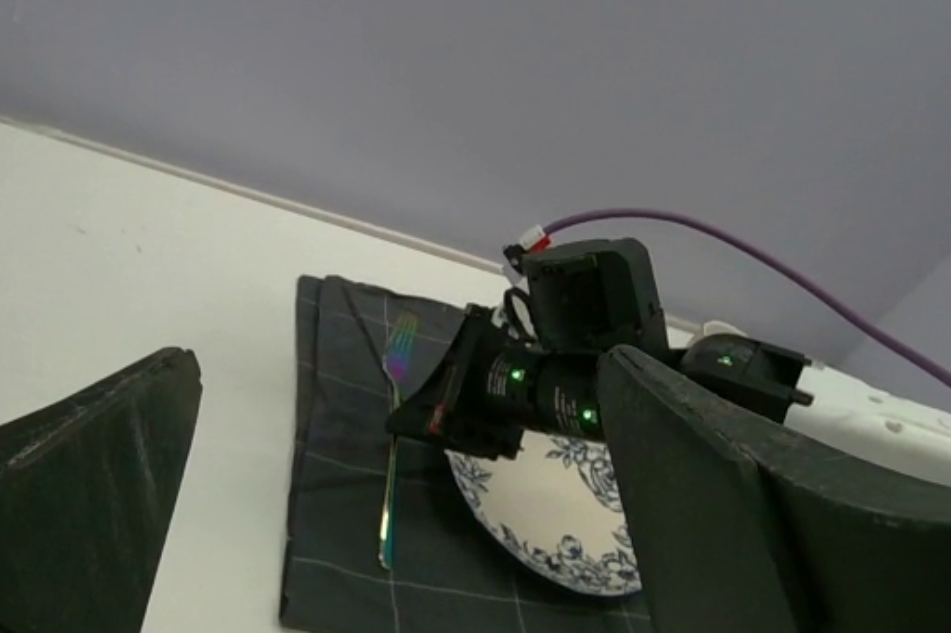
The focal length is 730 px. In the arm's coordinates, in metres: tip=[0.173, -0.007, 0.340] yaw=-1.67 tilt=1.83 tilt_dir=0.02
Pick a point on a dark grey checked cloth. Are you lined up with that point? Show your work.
Dark grey checked cloth: pixel (455, 596)
Where the gripper would land, going straight down: below the picture
Error right in the picture ≈ 0.168 m
Error up in the picture ≈ 0.176 m
Picture right, in the arm's axes = (cos(yaw), sin(yaw)) = (cos(-1.67), sin(-1.67)) = (-0.099, -0.995)
Picture up, in the arm's axes = (-sin(yaw), cos(yaw)) = (0.995, -0.099)
Move = error right × picture right + error up × picture up = 0.168 × (-0.099, -0.995) + 0.176 × (0.995, -0.099) = (0.158, -0.185) m
Goal = tip + move = (0.173, -0.007) + (0.158, -0.185) = (0.331, -0.192) m
Distance to move = √(0.158² + (-0.185)²) = 0.243 m
Lined up (within 0.02 m)? 0.243 ≥ 0.02, so no
